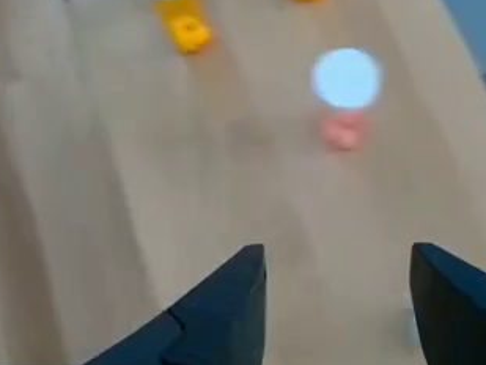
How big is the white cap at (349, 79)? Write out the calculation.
Real size ≈ 2.7 cm
Opposite edges: (312, 79), (379, 79)
Size in the image = 379 − 312 = 67 px
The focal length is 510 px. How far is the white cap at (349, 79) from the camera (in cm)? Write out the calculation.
Depth = focal length × real size / size in the image = 510 × 2.7 / 67 = 20.6 cm
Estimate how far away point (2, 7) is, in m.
0.46
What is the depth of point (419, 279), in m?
0.10
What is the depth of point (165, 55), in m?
0.28
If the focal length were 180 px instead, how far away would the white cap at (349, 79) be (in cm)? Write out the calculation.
Depth = focal length × real size / size in the image = 180 × 2.7 / 67 = 7.3 cm
